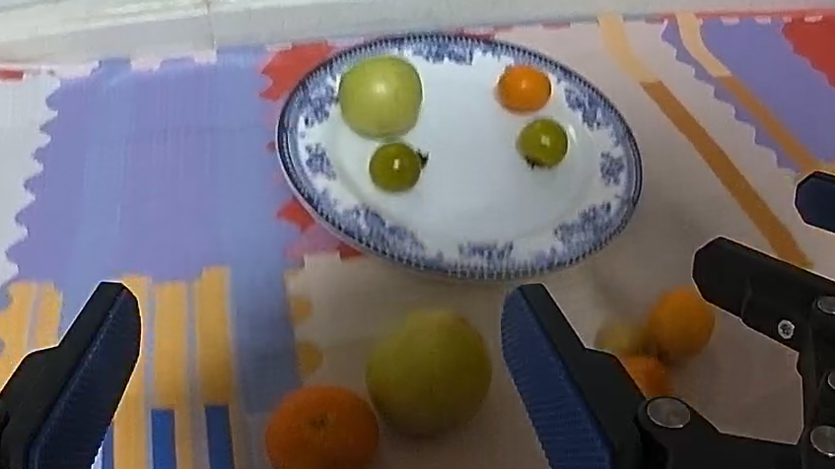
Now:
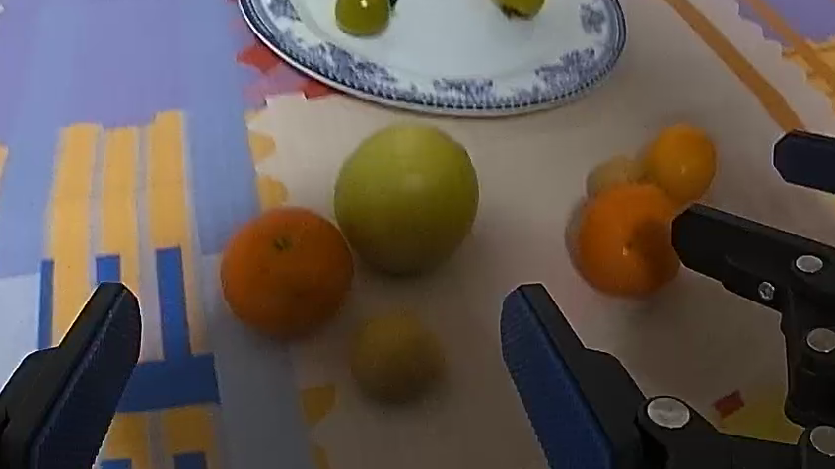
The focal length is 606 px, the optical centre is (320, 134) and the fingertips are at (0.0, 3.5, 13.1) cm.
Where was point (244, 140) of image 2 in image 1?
[284, 300]
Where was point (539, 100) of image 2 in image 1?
[555, 264]
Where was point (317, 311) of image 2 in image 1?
out of view
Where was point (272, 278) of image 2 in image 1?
[310, 447]
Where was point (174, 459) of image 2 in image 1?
out of view
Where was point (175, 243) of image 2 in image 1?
[223, 401]
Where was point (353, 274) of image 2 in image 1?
[379, 438]
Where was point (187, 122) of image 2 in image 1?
[231, 279]
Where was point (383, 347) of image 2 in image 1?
out of view
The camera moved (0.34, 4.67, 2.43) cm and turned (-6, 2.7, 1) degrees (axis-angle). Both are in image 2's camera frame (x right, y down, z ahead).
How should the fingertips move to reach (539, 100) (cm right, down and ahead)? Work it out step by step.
Same point in image 1: (555, 264)
Lens distortion: too large to triangulate
Depth by eye ≈ 25.8 cm
Right of the camera ≈ 9.8 cm
Down from the camera ≈ -1.5 cm
From the fingertips = (right, down, depth) - fingertips = (9.8, -1.5, 25.8) - (0.0, 3.5, 13.1) = (9.8, -5.0, 12.7) cm
Between the fingers? no
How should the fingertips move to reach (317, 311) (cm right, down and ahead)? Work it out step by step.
Same point in image 1: out of view, so can't triangulate
Depth by eye ≈ 17.9 cm
Right of the camera ≈ -0.1 cm
Down from the camera ≈ 5.4 cm
From the fingertips = (right, down, depth) - fingertips = (-0.1, 5.4, 17.9) - (0.0, 3.5, 13.1) = (-0.1, 1.9, 4.8) cm
Between the fingers? no
